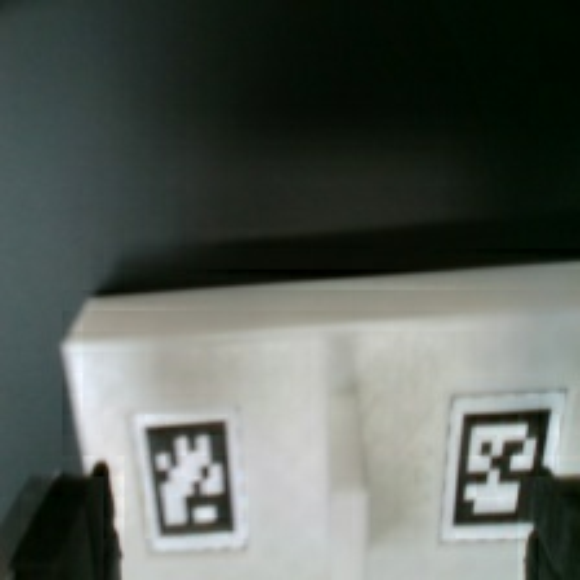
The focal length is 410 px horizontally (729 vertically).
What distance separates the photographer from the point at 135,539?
0.348ft

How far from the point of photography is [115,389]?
0.095 m

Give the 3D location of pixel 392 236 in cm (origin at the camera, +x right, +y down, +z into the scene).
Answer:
(2.4, -0.7, 9.8)

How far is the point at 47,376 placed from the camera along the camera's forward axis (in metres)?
0.110

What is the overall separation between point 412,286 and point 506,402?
0.025 metres

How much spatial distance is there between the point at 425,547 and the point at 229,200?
0.226ft

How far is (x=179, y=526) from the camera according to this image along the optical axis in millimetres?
105

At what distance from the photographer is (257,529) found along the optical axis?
0.343 ft

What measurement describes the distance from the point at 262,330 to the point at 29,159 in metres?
0.059

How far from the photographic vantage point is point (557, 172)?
0.307 ft

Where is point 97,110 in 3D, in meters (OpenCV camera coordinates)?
(-0.044, -0.022, 0.092)

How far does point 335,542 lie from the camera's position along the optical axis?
0.262 ft

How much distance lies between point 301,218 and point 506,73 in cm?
4.8

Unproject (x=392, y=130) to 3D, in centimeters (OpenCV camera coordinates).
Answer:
(2.2, -2.0, 9.2)

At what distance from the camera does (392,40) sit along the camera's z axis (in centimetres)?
8.7

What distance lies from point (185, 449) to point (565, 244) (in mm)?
95

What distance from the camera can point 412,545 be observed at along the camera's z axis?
4.06 inches

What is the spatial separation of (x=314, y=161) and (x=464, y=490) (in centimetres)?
5.7
